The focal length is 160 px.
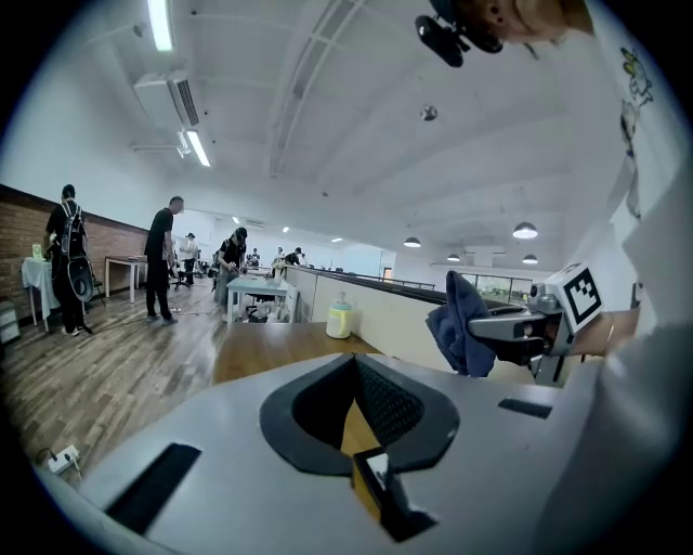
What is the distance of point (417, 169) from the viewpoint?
121.22 inches

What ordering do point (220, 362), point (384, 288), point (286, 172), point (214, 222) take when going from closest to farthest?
point (220, 362) → point (384, 288) → point (286, 172) → point (214, 222)

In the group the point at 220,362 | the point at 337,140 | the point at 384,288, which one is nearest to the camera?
the point at 220,362

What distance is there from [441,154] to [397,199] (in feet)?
6.575

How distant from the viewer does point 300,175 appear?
3827mm

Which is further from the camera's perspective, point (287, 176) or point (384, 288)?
point (287, 176)

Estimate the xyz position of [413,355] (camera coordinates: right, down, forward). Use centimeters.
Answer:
(21.8, 28.3, 50.8)

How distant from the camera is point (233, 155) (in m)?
2.789

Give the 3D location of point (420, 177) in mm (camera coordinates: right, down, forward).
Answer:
(1647, -2246, 3299)

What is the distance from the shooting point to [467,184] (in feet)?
9.887

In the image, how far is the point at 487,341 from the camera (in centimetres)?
17.3

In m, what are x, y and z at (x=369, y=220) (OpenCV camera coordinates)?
(0.647, -1.727, 5.138)

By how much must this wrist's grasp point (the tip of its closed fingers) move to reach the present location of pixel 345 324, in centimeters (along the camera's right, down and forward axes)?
(-2.6, 17.8, 60.6)

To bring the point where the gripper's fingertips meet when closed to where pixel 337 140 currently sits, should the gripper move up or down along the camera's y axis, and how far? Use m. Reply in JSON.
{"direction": "up", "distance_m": 2.626}

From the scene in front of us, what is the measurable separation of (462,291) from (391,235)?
18.613ft

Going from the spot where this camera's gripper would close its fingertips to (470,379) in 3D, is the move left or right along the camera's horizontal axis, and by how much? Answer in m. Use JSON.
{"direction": "right", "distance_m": 0.046}

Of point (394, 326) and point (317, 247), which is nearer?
point (394, 326)

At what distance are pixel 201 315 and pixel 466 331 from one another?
348.8 cm

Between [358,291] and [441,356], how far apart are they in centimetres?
50.1

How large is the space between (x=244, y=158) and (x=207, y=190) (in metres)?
1.361

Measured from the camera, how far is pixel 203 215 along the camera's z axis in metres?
3.873

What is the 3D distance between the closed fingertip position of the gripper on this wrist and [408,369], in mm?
38

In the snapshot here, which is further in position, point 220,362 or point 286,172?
point 286,172

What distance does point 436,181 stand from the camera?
10.740 feet

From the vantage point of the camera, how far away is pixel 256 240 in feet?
16.042

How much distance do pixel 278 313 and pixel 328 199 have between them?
3979 millimetres

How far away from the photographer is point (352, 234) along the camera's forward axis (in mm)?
5095
